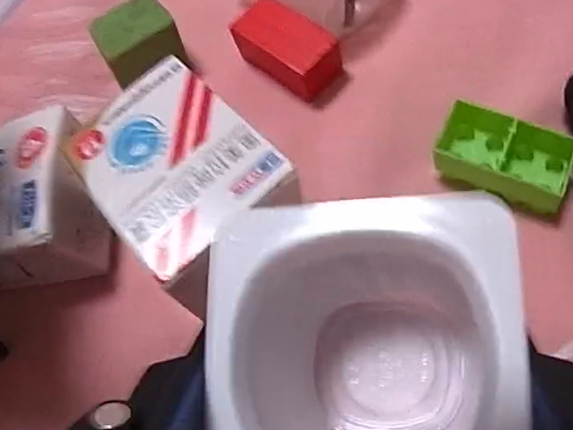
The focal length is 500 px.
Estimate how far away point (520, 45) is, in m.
0.181
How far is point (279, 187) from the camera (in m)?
0.117
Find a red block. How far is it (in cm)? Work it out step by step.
Pixel: (278, 40)
Edges: (268, 75), (307, 18)
Span in pixels = √((307 - 268)² + (75 - 18)²) = 69 px
True span ≈ 2.5 cm
Depth = focal length · true span / span in pixels = 500 · 2.5 / 69 = 18.1 cm
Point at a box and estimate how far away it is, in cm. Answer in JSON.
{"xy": [166, 161], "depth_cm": 11.7}
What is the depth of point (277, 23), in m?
0.172
